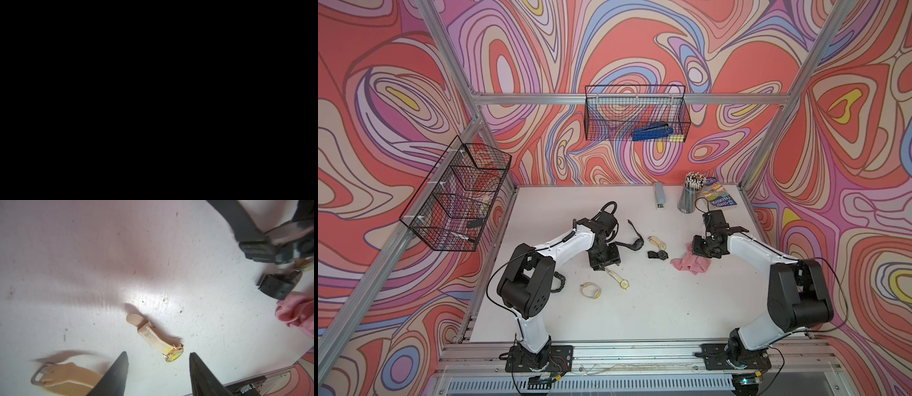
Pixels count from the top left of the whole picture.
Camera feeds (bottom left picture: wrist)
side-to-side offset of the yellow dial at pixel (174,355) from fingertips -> Right by 2.5 cm
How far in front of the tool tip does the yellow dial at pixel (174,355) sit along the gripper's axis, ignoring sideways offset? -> Around 4.7 cm
